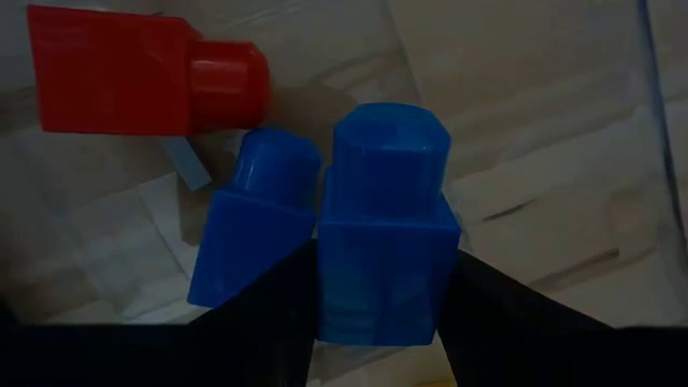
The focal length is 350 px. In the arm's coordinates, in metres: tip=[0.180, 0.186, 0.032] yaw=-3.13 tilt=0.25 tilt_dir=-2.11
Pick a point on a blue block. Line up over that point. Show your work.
Blue block: pixel (383, 255)
Going straight down, the gripper lands at: (378, 257)
Offset right in the picture ≈ -0.005 m
Offset up in the picture ≈ 0.009 m
Picture right, in the arm's axes = (cos(yaw), sin(yaw)) = (cos(-3.13), sin(-3.13)) = (-1.000, -0.012)
Picture up, in the arm's axes = (-sin(yaw), cos(yaw)) = (0.012, -1.000)
Move = offset right · picture right + offset up · picture up = -0.005 · (-1.000, -0.012) + 0.009 · (0.012, -1.000) = (0.005, -0.009) m
New position = tip + move = (0.180, 0.186) + (0.005, -0.009) = (0.185, 0.177) m
Length of the move = √(0.005² + (-0.009)²) = 0.010 m
Already lined up (within 0.02 m)? 0.010 < 0.02, so yes
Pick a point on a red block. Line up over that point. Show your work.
Red block: pixel (140, 71)
Going straight down, the gripper lands at: (378, 257)
Offset right in the picture ≈ -0.065 m
Offset up in the picture ≈ 0.055 m
Picture right, in the arm's axes = (cos(yaw), sin(yaw)) = (cos(-3.13), sin(-3.13)) = (-1.000, -0.012)
Picture up, in the arm's axes = (-sin(yaw), cos(yaw)) = (0.012, -1.000)
Move = offset right · picture right + offset up · picture up = -0.065 · (-1.000, -0.012) + 0.055 · (0.012, -1.000) = (0.066, -0.054) m
New position = tip + move = (0.180, 0.186) + (0.066, -0.054) = (0.246, 0.132) m
Length of the move = √(0.066² + (-0.054)²) = 0.085 m
Already lined up (within 0.02 m)? 0.085 ≥ 0.02, so no
